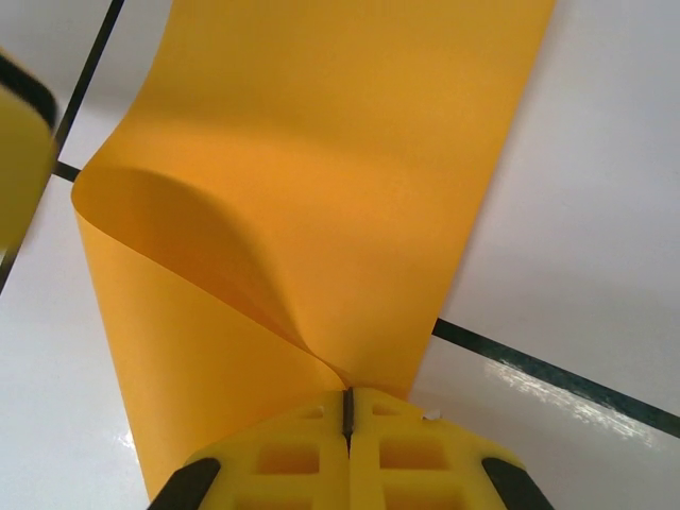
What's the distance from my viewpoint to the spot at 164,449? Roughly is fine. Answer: approx. 99 millimeters
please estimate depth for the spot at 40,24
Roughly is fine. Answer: approx. 122 millimeters
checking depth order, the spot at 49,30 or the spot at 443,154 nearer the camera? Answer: the spot at 443,154
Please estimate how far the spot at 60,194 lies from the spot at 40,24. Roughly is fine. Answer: approx. 52 millimeters
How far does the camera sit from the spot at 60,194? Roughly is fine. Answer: approx. 115 millimeters
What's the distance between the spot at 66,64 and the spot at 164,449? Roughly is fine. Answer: approx. 109 millimeters
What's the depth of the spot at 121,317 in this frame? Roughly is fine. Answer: approx. 104 millimeters
